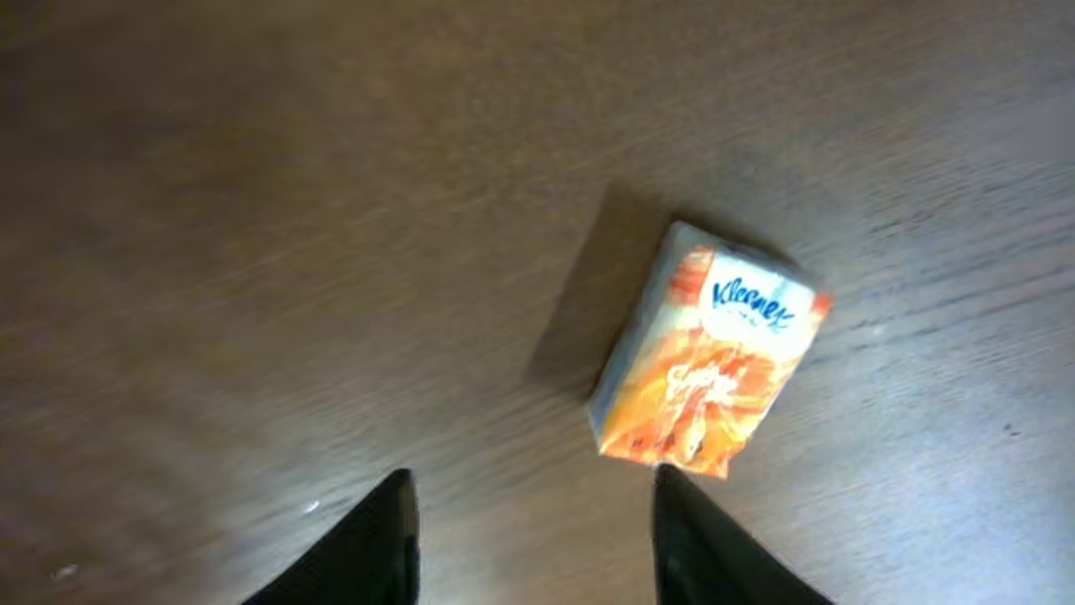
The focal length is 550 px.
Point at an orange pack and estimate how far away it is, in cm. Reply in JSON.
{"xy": [729, 313], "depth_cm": 15.8}
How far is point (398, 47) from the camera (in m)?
0.143
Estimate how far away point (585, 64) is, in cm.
14.8
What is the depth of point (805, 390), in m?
0.203
